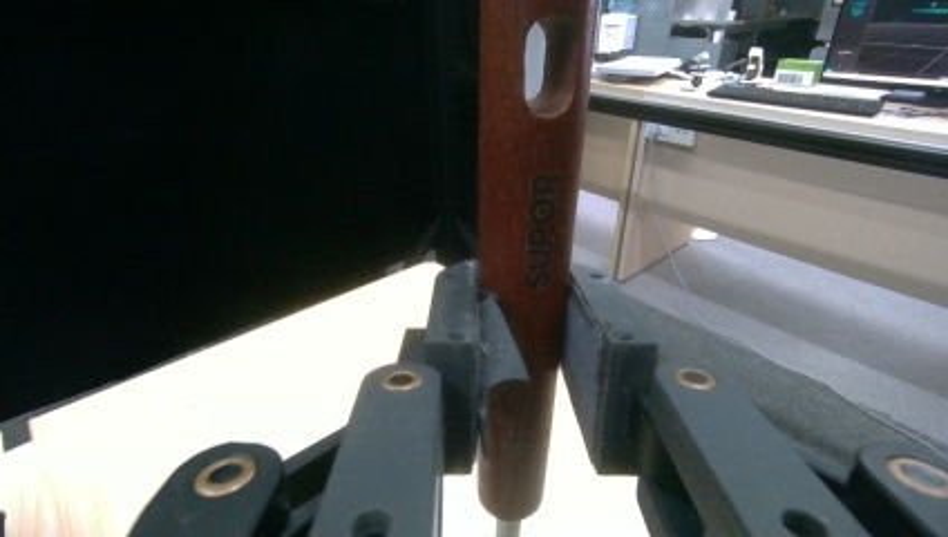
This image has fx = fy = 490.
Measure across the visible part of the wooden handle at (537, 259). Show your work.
True size: about 1.7 cm
Opposite edges: (480, 258), (569, 261)
Size in pixels = sqrt((569 - 480)^2 + (261 - 258)^2) = 89 px
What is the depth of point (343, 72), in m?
1.178
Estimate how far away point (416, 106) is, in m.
1.382
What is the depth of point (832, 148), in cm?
89.3
